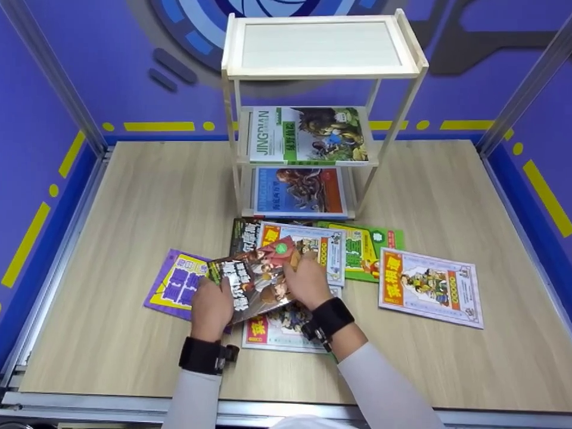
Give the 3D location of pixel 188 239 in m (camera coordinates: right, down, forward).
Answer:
(-0.249, 0.064, 0.787)

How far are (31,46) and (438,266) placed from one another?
42.77 inches

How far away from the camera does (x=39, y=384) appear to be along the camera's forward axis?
23.38 inches

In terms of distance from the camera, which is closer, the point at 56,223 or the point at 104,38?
the point at 104,38

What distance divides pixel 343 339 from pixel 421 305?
24.7cm

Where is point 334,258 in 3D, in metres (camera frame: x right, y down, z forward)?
(0.111, 0.104, 0.757)

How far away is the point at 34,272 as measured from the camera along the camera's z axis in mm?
731

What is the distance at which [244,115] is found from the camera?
2.372 ft

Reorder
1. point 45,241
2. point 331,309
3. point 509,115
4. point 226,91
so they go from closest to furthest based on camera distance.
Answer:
point 226,91
point 331,309
point 45,241
point 509,115

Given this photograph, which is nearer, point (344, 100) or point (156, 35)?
point (156, 35)

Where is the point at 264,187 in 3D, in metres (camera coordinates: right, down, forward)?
(-0.059, -0.072, 0.845)

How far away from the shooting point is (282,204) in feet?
2.674

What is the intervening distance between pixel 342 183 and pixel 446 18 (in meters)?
0.428

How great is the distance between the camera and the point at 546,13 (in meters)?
0.746

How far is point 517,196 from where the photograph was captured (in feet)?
3.048

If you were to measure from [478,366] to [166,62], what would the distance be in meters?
0.969

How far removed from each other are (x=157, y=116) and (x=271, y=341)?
704mm

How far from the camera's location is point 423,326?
0.697m

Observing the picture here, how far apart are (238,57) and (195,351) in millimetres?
501

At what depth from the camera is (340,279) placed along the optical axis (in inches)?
28.88

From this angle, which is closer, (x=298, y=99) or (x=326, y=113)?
(x=326, y=113)

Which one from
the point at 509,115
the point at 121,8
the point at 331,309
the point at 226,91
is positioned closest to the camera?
the point at 226,91

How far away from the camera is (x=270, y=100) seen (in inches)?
33.82
